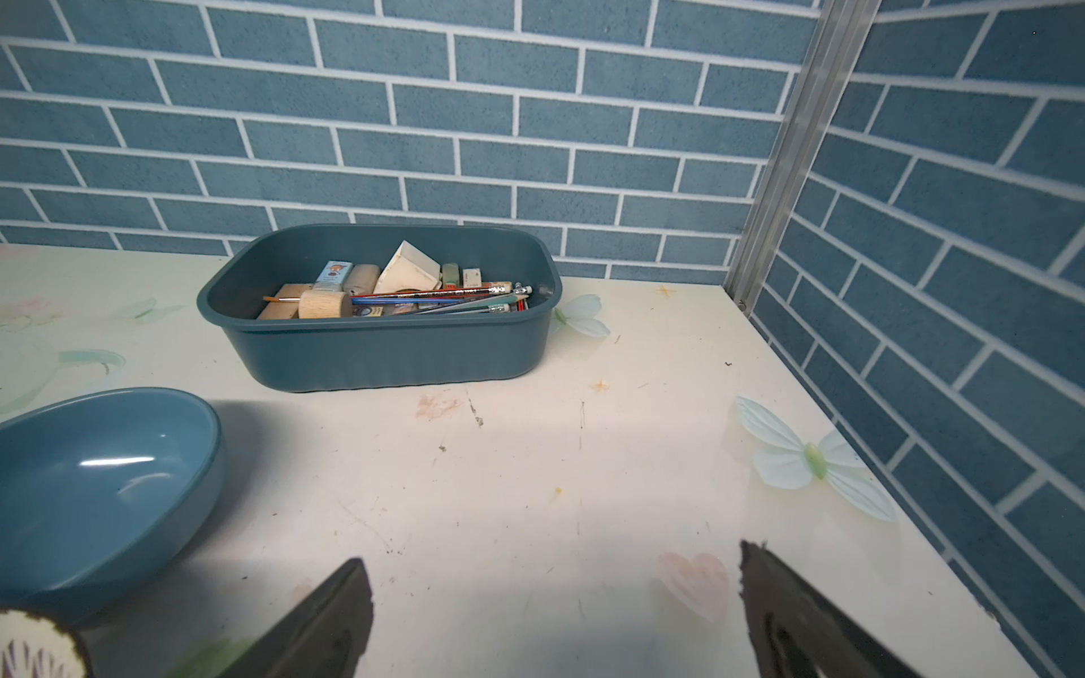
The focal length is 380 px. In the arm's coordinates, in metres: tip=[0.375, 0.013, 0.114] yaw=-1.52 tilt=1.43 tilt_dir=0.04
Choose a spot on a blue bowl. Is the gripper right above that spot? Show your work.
Blue bowl: pixel (100, 487)
Spot straight below the gripper: below the image
Error right in the image ≈ -0.231 m
Error up in the image ≈ 0.077 m
Image right, in the arm's axes = (cos(yaw), sin(yaw)) = (cos(-1.52), sin(-1.52)) = (0.051, -0.999)
Image up, in the arm's axes = (-sin(yaw), cos(yaw)) = (0.999, 0.051)
Move = error right × image right + error up × image up = -0.231 × (0.051, -0.999) + 0.077 × (0.999, 0.051) = (0.065, 0.235) m
New position = tip + move = (0.375, 0.013) + (0.065, 0.235) = (0.440, 0.248) m
Length of the move = √(0.065² + 0.235²) = 0.244 m
Lined up (within 0.02 m)? 0.244 ≥ 0.02, so no
